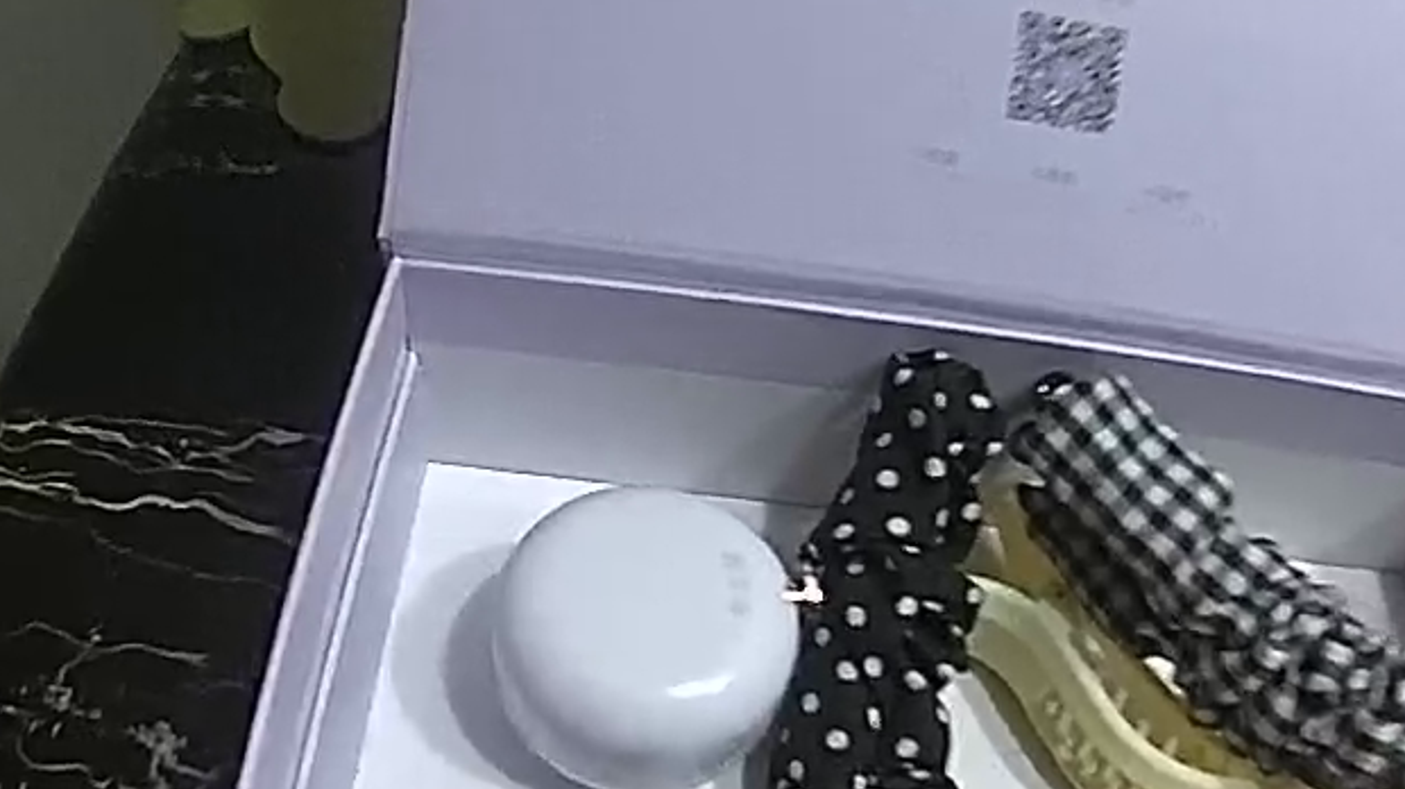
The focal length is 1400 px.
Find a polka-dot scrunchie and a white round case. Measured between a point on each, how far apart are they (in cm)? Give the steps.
Polka-dot scrunchie: at (882, 654), depth: about 22.4 cm
White round case: at (633, 642), depth: about 21.4 cm
Gap in the image plane: about 4.0 cm
Depth gap = 22.4 - 21.4 = 1.0 cm
Total distance = sqrt(gap in the image plane^2 + depth gap^2) = sqrt(4.0^2 + 1.0^2) = 4.1 cm
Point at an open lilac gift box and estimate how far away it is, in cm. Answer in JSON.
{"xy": [304, 654], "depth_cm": 19.4}
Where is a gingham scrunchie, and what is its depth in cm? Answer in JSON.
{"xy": [1233, 586], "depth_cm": 21.3}
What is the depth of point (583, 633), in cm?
21.4
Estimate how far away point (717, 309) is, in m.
0.23
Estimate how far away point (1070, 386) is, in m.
0.23
